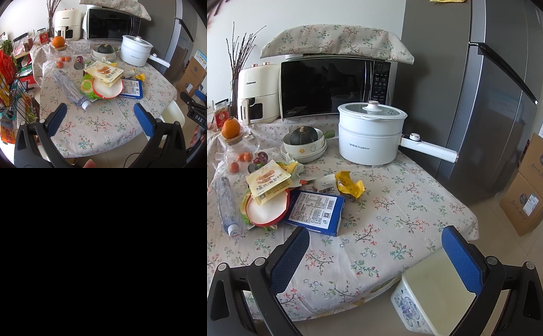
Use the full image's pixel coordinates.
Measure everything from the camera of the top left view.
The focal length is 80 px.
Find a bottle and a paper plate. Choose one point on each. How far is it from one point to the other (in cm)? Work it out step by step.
Bottle: pixel (70, 86), depth ~ 27.6 cm
Paper plate: pixel (107, 89), depth ~ 28.6 cm
Offset across the image ~ 13.4 cm
Depth offset = 28.6 - 27.6 = 1.0 cm
Straight-line distance = sqrt(offset across the image**2 + depth offset**2) = sqrt(13.4**2 + 1.0**2) = 13.4 cm
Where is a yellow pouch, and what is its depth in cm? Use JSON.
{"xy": [103, 71], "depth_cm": 30.4}
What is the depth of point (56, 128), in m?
0.07
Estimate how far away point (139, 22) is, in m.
0.49
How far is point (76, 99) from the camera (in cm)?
24.6
